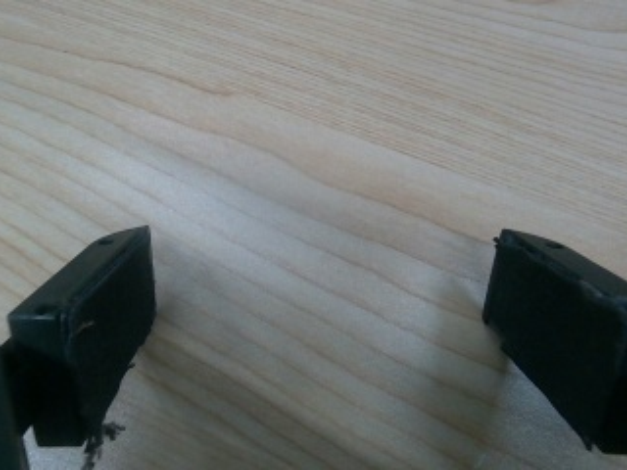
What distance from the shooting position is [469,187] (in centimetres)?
12.5

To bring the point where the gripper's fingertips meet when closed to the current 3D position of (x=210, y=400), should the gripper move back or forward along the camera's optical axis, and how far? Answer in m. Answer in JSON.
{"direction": "back", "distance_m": 0.019}

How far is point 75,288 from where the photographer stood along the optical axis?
0.061m

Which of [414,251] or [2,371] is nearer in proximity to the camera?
[2,371]

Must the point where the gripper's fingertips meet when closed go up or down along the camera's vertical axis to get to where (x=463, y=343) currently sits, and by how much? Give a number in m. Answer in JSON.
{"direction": "down", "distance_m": 0.019}

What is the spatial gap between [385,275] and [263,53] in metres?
0.087

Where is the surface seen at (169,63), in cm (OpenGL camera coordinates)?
(-4.8, 5.8, -13.9)

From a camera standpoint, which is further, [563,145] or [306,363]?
[563,145]

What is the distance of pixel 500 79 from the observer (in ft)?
0.478

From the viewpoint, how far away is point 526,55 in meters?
0.152

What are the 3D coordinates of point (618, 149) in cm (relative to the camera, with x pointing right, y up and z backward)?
(9.1, 2.6, -13.5)

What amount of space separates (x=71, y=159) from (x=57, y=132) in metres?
0.012

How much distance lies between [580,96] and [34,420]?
16.9cm

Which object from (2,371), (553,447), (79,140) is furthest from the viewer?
(79,140)

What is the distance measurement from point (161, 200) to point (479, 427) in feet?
0.314

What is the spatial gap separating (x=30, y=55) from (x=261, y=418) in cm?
13.9

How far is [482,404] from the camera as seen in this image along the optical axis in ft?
0.324

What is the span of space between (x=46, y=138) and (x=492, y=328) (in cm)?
13.5

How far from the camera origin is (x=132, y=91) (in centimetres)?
13.2

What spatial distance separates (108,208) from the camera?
11.3cm

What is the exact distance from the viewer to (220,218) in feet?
0.374

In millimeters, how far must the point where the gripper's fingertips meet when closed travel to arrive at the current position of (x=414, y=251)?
27

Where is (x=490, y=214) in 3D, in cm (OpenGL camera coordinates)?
(4.8, 0.6, -12.2)

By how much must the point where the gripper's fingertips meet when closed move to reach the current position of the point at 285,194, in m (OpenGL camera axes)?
(-0.007, 0.018, -0.007)

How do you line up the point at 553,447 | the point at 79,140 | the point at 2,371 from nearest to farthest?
the point at 2,371 → the point at 553,447 → the point at 79,140

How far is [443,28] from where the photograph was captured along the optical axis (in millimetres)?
156
